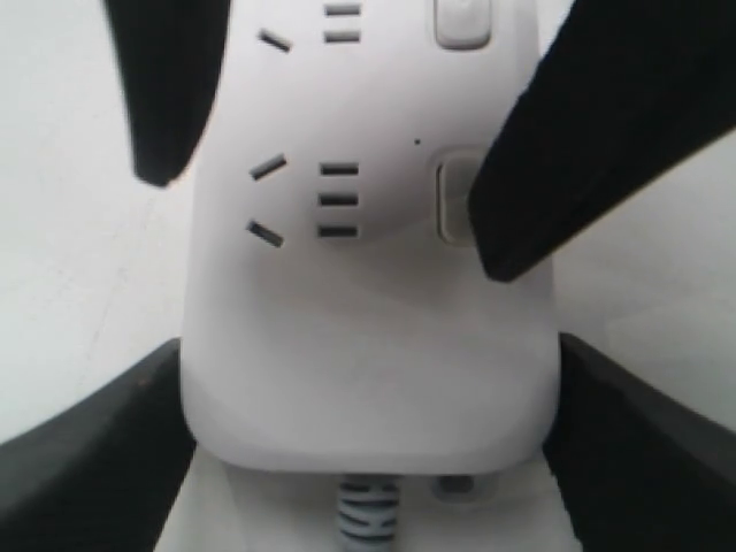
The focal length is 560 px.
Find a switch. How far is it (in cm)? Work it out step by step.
Pixel: (461, 20)
Edge pixels: (435, 24), (490, 24)
Apparent size = 490 - 435 = 55 px
Physical size ≈ 1.1 cm
Distance = focal length · physical size / apparent size = 560 · 1.1 / 55 = 11.2 cm
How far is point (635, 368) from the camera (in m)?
0.13
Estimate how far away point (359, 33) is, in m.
0.12
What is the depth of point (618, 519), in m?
0.09
